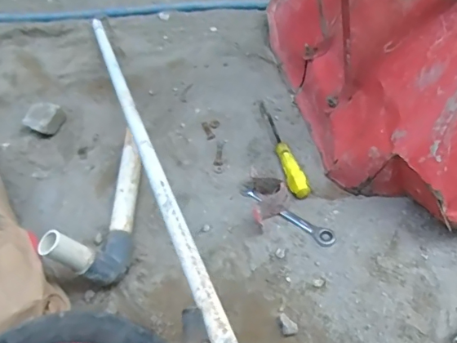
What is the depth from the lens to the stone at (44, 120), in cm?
83.0
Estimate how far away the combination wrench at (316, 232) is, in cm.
71.8
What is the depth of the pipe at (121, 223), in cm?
68.3
